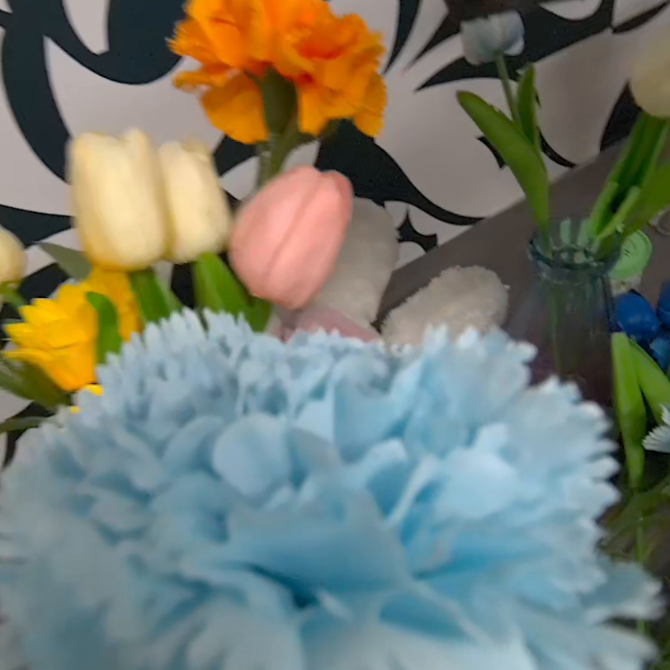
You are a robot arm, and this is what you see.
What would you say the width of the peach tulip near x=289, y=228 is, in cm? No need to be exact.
3 centimeters
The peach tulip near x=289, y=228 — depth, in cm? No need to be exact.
17 centimeters
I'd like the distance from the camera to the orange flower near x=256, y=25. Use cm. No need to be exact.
17 centimeters
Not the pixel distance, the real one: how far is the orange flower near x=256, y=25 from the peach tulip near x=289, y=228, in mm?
60 millimeters
